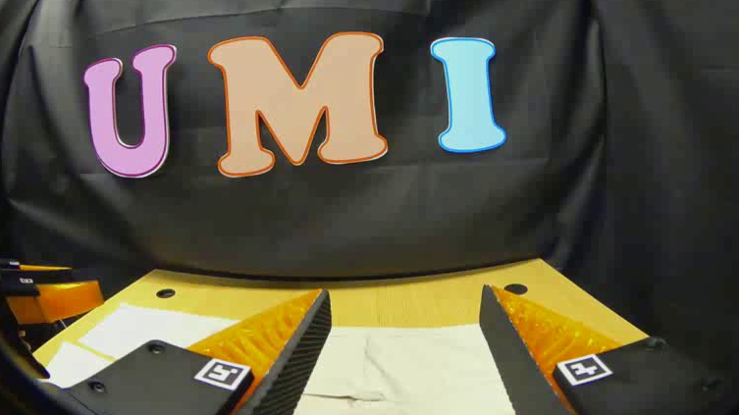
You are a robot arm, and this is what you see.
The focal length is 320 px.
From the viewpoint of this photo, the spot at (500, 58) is 62.4 cm away.
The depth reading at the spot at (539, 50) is 63.2 cm.
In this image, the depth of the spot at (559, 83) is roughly 63.6 cm.
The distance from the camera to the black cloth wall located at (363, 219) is 66.0 cm.
